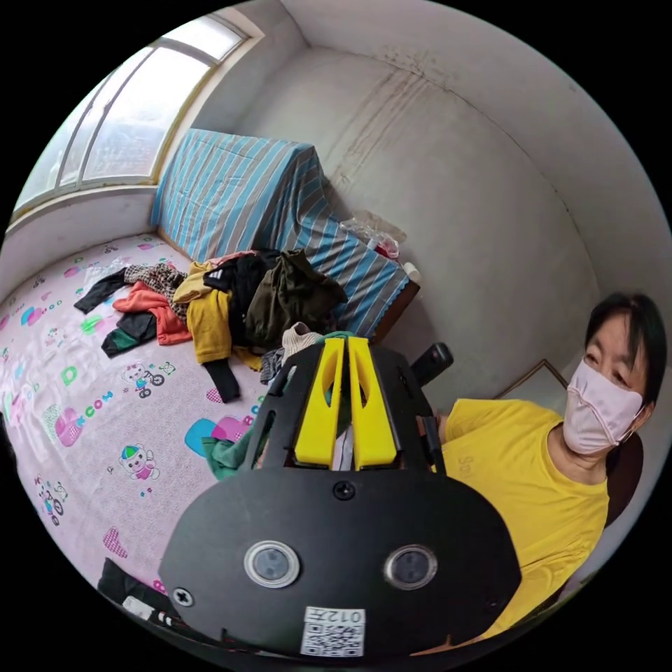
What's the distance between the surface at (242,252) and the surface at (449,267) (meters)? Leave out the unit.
1.59
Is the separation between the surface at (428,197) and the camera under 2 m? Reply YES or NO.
YES
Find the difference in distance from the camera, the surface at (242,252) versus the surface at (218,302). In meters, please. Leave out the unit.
0.30
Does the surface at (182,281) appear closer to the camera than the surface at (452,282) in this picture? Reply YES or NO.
YES
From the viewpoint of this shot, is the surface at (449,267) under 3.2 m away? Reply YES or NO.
YES
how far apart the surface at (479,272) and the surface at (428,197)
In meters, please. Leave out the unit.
0.78
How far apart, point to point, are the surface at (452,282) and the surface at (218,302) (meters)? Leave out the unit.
1.73
